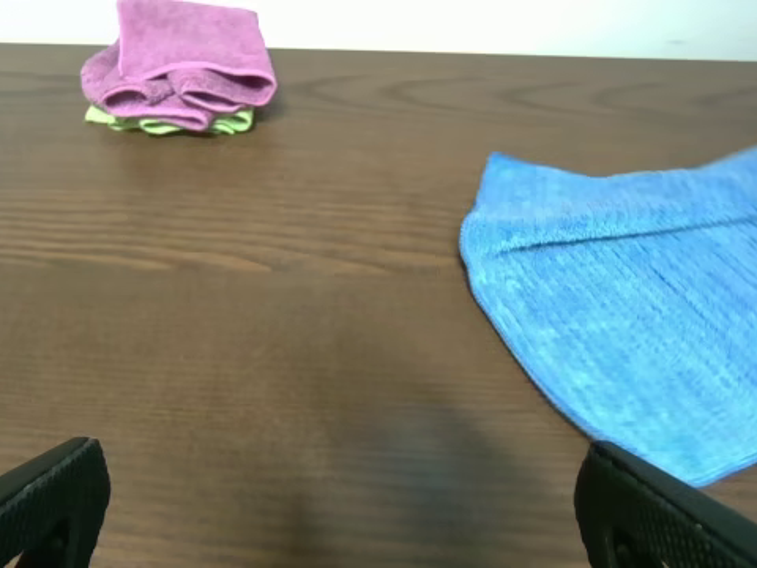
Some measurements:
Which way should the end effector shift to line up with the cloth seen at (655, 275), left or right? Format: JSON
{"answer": "right"}

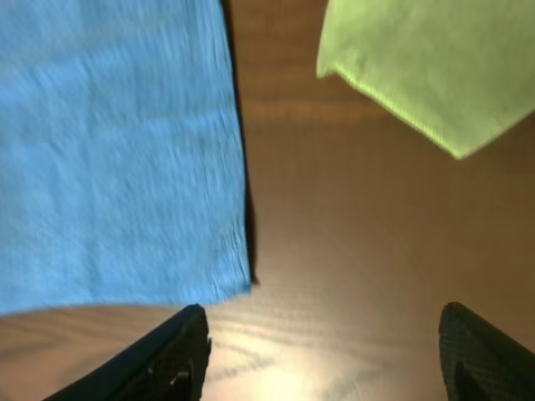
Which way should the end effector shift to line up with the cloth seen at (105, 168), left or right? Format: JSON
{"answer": "left"}

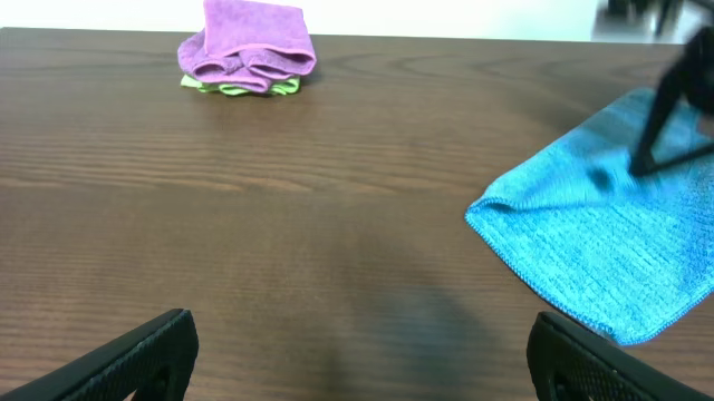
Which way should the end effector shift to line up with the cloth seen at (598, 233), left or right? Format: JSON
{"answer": "right"}

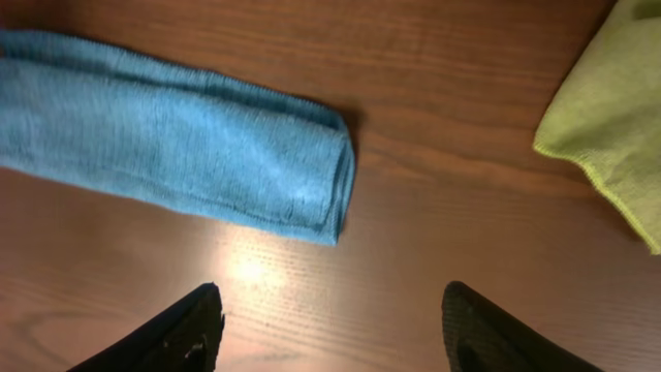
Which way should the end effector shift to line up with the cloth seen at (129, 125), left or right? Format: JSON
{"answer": "left"}

